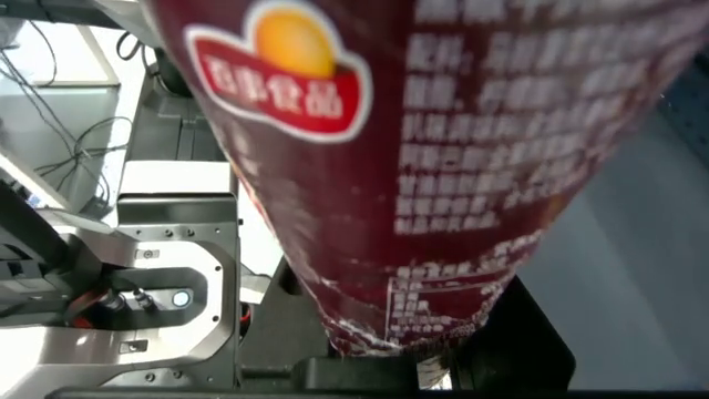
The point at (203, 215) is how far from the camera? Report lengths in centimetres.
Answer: 45.3 cm
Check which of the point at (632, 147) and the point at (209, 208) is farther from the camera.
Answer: the point at (209, 208)
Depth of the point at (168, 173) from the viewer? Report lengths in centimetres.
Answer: 45.7 cm
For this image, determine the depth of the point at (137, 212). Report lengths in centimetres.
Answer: 44.0 cm
